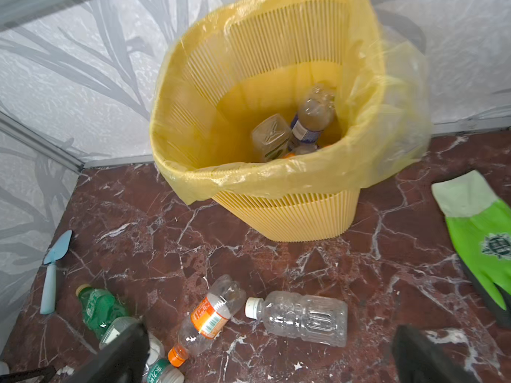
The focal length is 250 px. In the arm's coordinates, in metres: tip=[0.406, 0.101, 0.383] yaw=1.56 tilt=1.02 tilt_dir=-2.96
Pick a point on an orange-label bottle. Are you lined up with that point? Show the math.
Orange-label bottle: pixel (211, 313)
Going straight down, the gripper lands at: (332, 341)
Offset right in the picture ~ -0.191 m
Offset up in the picture ~ 0.041 m
Picture right, in the arm's axes = (cos(yaw), sin(yaw)) = (cos(1.56), sin(1.56)) = (0.011, 1.000)
Picture up, in the arm's axes = (-sin(yaw), cos(yaw)) = (-1.000, 0.011)
Move = offset right * picture right + offset up * picture up = -0.191 * (0.011, 1.000) + 0.041 * (-1.000, 0.011) = (-0.043, -0.191) m
New position = tip + move = (0.406, 0.101) + (-0.043, -0.191) = (0.363, -0.090) m
Length of the move = sqrt((-0.043)**2 + (-0.191)**2) = 0.196 m
Lined up (within 0.02 m)? 0.196 >= 0.02, so no
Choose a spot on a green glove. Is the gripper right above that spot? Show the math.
Green glove: pixel (499, 248)
Going straight down, the gripper lands at: (332, 341)
Offset right in the picture ~ 0.257 m
Offset up in the picture ~ 0.110 m
Picture right, in the arm's axes = (cos(yaw), sin(yaw)) = (cos(1.56), sin(1.56)) = (0.011, 1.000)
Picture up, in the arm's axes = (-sin(yaw), cos(yaw)) = (-1.000, 0.011)
Move = offset right * picture right + offset up * picture up = 0.257 * (0.011, 1.000) + 0.110 * (-1.000, 0.011) = (-0.107, 0.258) m
New position = tip + move = (0.406, 0.101) + (-0.107, 0.258) = (0.299, 0.359) m
Length of the move = sqrt((-0.107)**2 + 0.258**2) = 0.279 m
Lined up (within 0.02 m)? 0.279 >= 0.02, so no
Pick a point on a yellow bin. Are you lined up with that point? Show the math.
Yellow bin: pixel (286, 217)
Going straight down, the gripper lands at: (332, 341)
Offset right in the picture ~ -0.033 m
Offset up in the picture ~ 0.137 m
Picture right, in the arm's axes = (cos(yaw), sin(yaw)) = (cos(1.56), sin(1.56)) = (0.011, 1.000)
Picture up, in the arm's axes = (-sin(yaw), cos(yaw)) = (-1.000, 0.011)
Move = offset right * picture right + offset up * picture up = -0.033 * (0.011, 1.000) + 0.137 * (-1.000, 0.011) = (-0.137, -0.031) m
New position = tip + move = (0.406, 0.101) + (-0.137, -0.031) = (0.269, 0.070) m
Length of the move = sqrt((-0.137)**2 + (-0.031)**2) = 0.140 m
Lined up (within 0.02 m)? 0.140 >= 0.02, so no
